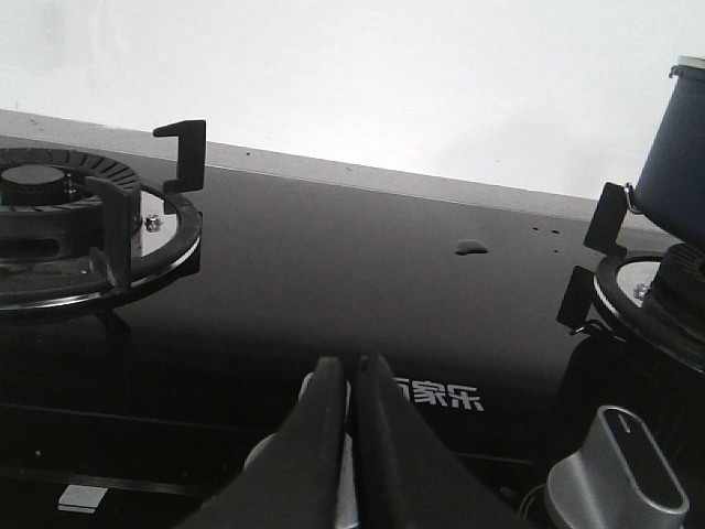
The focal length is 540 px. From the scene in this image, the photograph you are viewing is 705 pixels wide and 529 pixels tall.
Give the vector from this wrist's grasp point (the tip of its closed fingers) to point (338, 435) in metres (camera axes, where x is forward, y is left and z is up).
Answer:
(-0.033, 0.002, 0.003)

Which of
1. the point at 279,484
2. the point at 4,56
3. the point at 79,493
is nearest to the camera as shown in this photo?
the point at 279,484

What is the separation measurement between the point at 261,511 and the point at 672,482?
150 millimetres

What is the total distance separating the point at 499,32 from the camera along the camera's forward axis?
1.703 ft

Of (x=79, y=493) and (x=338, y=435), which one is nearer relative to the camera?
(x=338, y=435)

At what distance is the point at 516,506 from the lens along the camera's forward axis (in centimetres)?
18.6

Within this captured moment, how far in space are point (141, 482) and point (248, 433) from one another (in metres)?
0.039

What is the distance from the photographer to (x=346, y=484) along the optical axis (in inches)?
4.85

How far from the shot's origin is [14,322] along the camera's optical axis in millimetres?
239

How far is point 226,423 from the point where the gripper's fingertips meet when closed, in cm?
10.3

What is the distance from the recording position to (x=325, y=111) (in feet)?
1.776

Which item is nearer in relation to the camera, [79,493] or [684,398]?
[79,493]

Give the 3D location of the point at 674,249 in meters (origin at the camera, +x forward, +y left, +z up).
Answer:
(0.337, -0.198, -0.004)

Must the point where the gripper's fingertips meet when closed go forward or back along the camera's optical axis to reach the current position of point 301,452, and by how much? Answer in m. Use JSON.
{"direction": "back", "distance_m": 0.040}

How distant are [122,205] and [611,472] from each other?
21.1 cm

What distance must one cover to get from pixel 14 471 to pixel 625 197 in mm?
361

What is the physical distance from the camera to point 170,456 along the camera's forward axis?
18.5 centimetres

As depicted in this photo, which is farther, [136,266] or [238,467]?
[136,266]

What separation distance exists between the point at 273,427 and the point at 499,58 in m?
0.442

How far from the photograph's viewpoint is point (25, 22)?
0.498 metres

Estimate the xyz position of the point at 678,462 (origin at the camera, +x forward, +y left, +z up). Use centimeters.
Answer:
(22.3, -13.2, -8.9)

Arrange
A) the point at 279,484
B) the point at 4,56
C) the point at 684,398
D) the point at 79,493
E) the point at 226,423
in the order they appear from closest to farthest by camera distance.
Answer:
the point at 279,484 < the point at 79,493 < the point at 226,423 < the point at 684,398 < the point at 4,56

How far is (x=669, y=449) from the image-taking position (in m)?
0.229

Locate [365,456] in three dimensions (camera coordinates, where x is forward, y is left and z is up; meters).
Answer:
(0.094, -0.002, -0.037)

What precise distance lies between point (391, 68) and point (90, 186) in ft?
1.170

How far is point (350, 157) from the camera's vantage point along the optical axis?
1.842 ft

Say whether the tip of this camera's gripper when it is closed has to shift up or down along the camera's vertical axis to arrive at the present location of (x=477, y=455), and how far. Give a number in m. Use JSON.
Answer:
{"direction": "down", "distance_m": 0.047}
